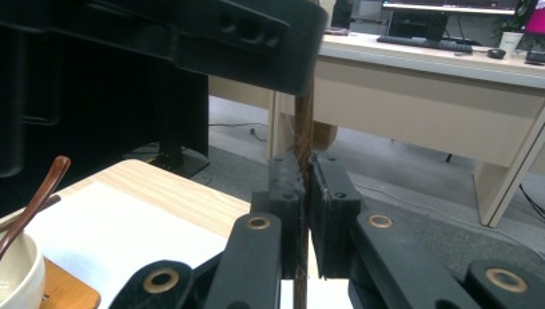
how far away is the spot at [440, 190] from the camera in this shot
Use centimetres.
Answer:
It's 165.8 centimetres away.
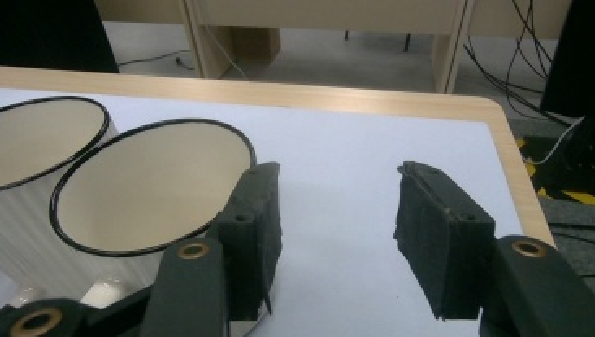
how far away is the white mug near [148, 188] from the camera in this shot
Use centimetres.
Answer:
It's 19.8 centimetres away.
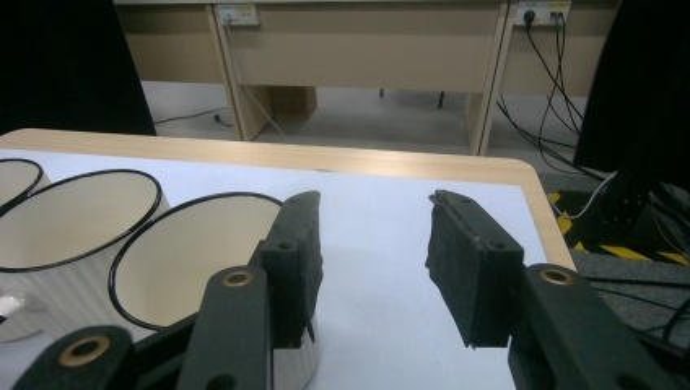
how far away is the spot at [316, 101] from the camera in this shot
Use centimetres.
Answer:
It's 227.9 centimetres away.
